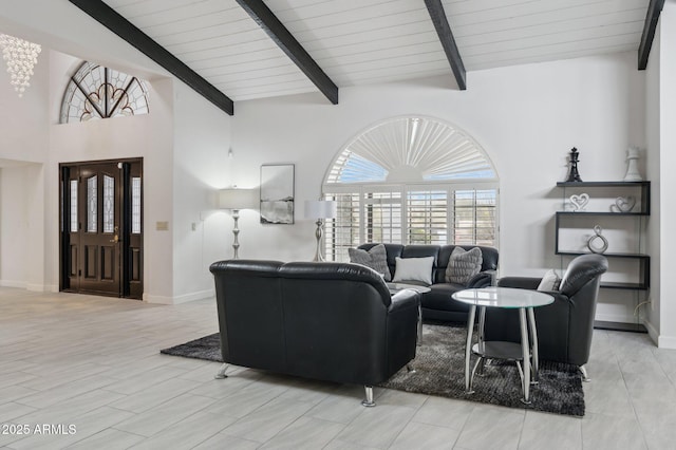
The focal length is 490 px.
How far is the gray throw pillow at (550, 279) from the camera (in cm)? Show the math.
Edges: (538, 285), (559, 285)
True size ≈ 16.6 cm
Apparent size = 559 - 538 = 21 px
Distance = focal length · true size / apparent size = 490 · 16.6 / 21 = 387.3 cm
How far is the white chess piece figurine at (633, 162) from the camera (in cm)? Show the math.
Edges: (633, 147), (633, 181)
True size ≈ 37.0 cm
Apparent size = 181 - 147 = 34 px
Distance = focal length · true size / apparent size = 490 · 37.0 / 34 = 533.2 cm
